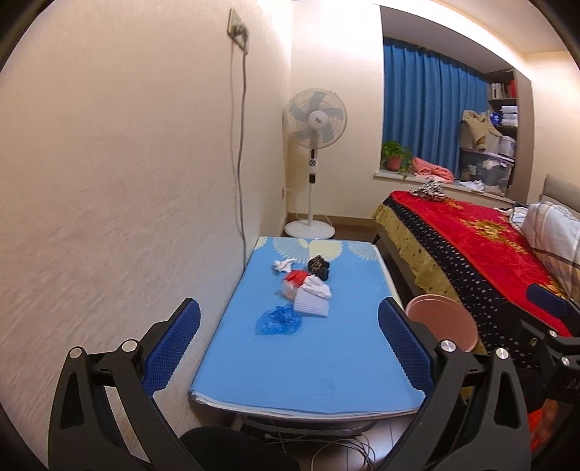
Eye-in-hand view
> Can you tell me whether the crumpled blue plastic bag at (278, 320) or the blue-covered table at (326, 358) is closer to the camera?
the blue-covered table
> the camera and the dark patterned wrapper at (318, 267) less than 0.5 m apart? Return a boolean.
false
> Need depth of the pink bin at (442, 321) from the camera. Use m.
0.567 m
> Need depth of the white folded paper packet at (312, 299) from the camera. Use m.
0.543 m
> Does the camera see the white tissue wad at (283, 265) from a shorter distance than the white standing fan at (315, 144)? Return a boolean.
true
